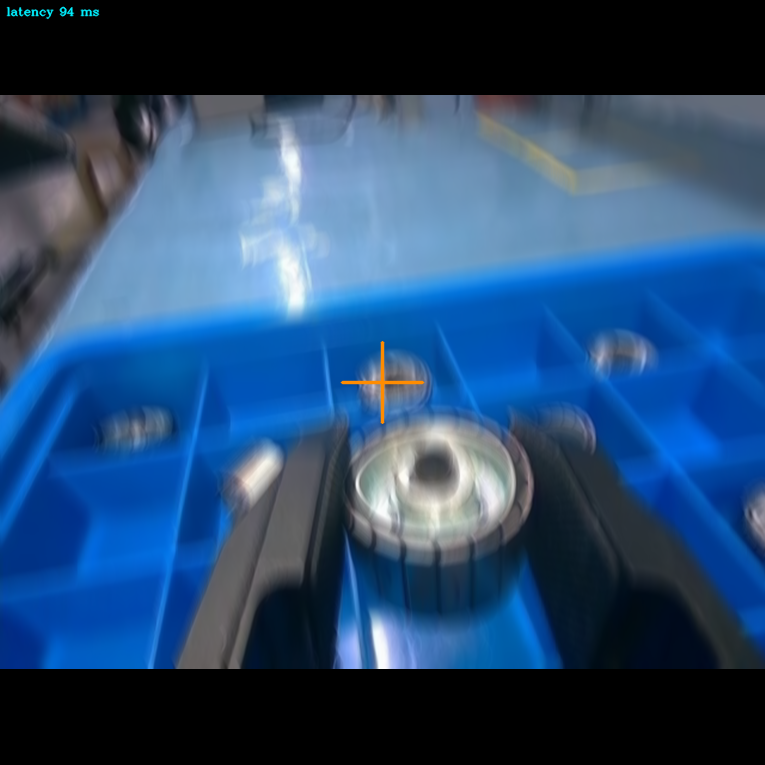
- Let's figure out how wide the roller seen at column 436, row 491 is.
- 29 millimetres
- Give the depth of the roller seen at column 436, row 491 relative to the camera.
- 77 millimetres
